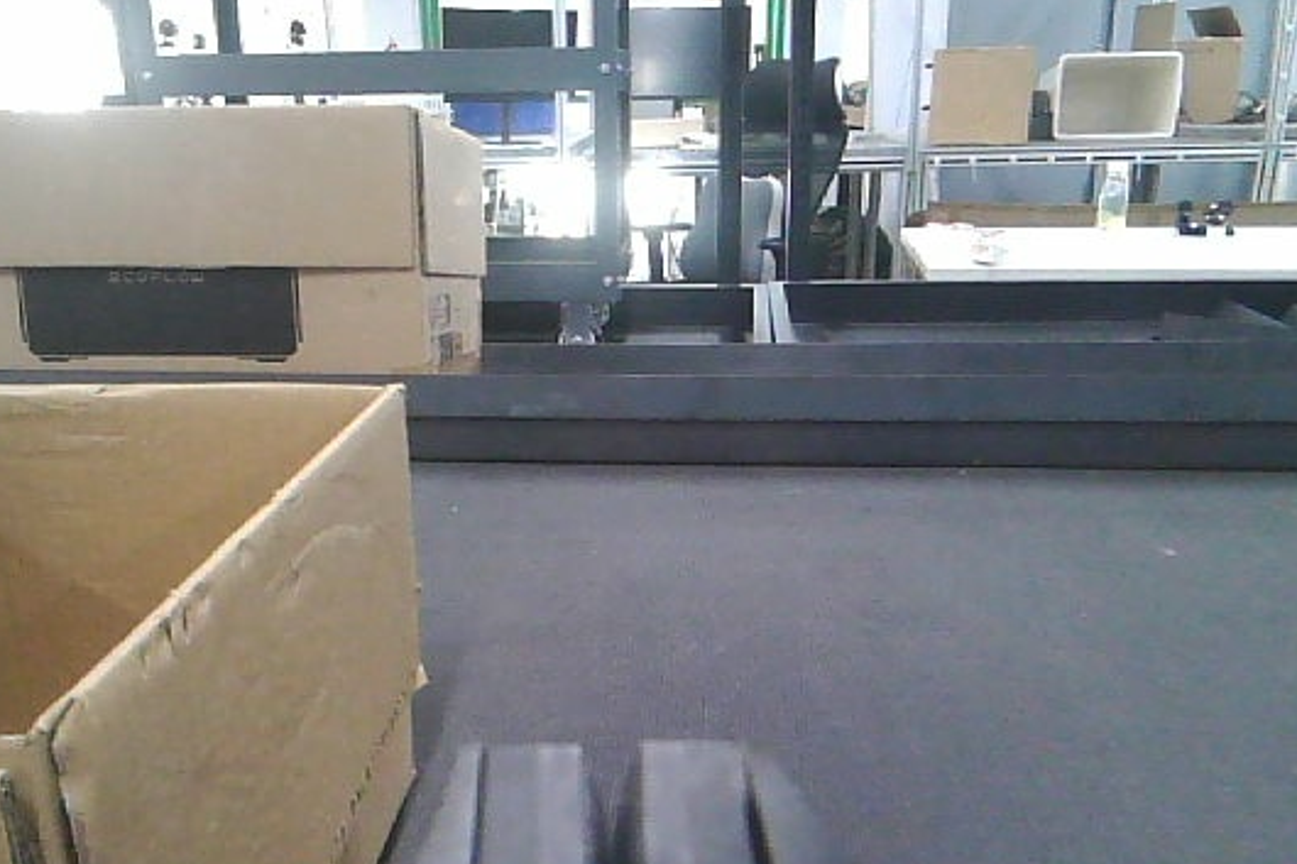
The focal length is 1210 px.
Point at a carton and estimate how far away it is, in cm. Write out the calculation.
Pixel: (196, 238)
Edges: (179, 108), (179, 368)
Apparent span = 368 - 108 = 260 px
Actual span ≈ 22.8 cm
Distance = focal length · actual span / apparent span = 1210 · 22.8 / 260 = 106.1 cm
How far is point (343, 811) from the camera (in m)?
0.453
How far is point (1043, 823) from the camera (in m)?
0.539
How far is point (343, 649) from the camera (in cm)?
44.1
